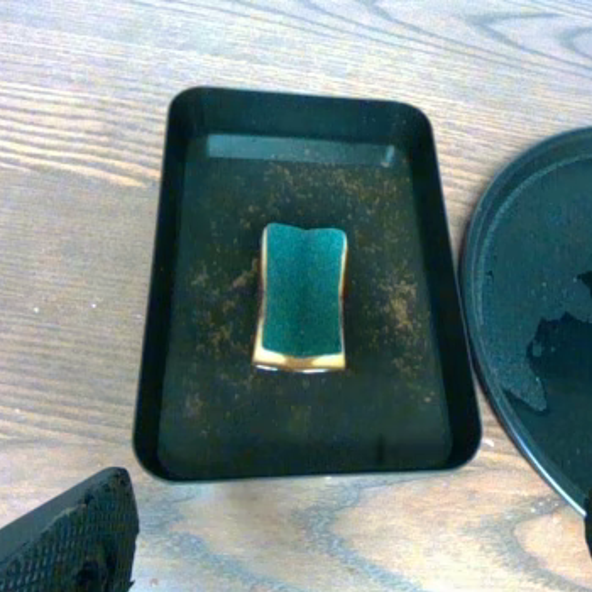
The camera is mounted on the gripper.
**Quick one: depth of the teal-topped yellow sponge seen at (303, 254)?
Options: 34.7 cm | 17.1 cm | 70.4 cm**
34.7 cm

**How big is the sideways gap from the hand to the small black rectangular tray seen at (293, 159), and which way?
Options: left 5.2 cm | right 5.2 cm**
left 5.2 cm

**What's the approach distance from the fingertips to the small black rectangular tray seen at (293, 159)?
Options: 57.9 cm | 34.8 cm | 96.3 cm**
34.8 cm

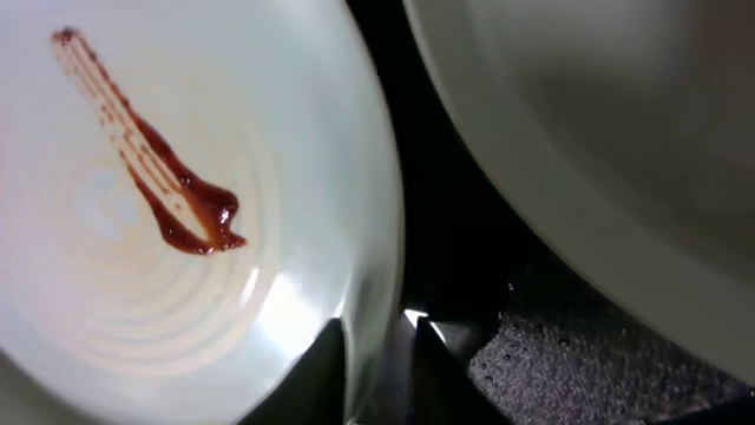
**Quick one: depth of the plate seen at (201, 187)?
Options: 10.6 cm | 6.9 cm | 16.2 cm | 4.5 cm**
10.6 cm

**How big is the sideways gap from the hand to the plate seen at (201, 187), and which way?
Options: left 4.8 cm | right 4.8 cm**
left 4.8 cm

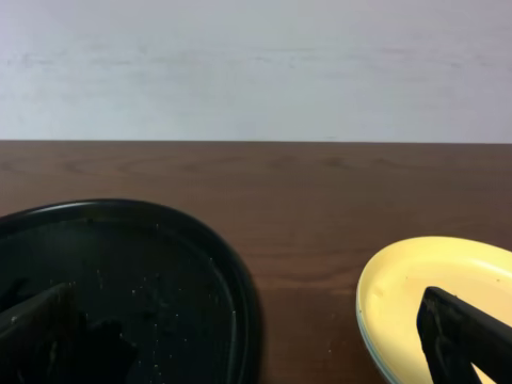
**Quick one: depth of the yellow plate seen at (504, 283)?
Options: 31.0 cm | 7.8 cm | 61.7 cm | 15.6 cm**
31.0 cm

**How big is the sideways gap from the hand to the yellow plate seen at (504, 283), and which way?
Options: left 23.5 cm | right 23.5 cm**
right 23.5 cm

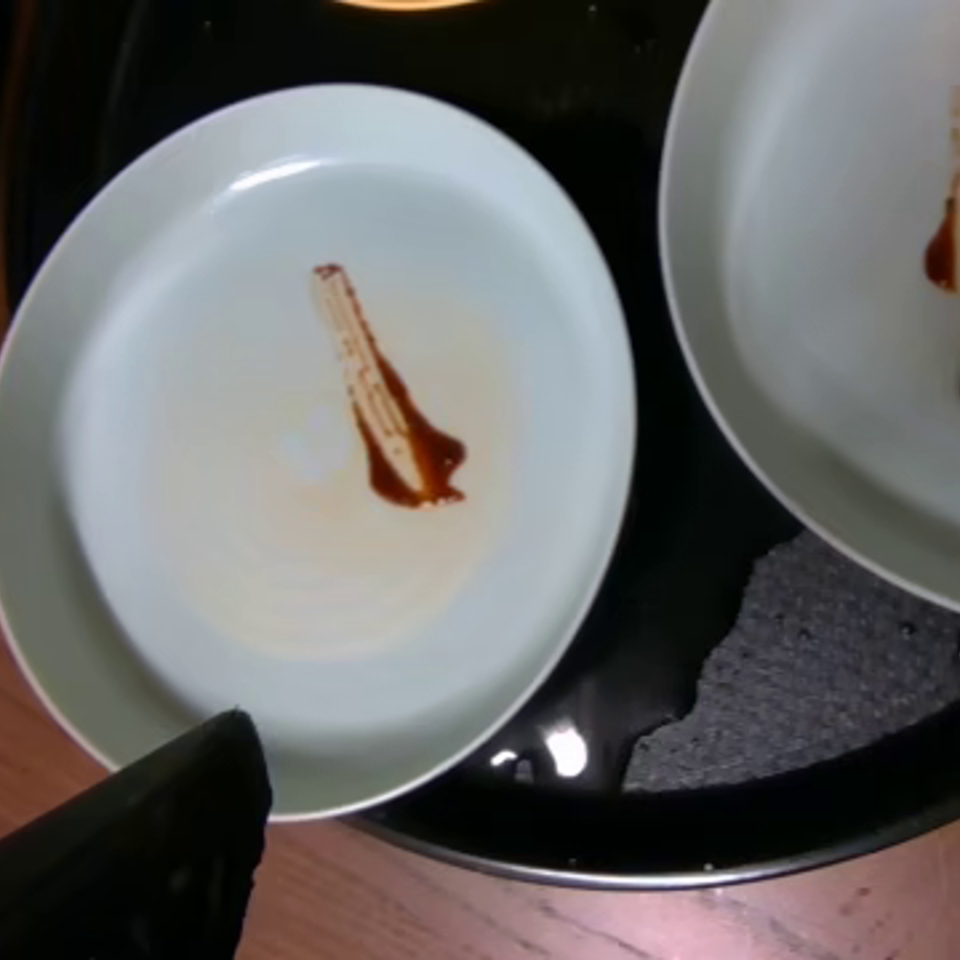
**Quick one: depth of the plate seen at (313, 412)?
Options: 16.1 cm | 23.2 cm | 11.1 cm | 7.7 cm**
23.2 cm

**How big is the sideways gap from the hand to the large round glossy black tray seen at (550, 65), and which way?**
Left 1.7 cm.

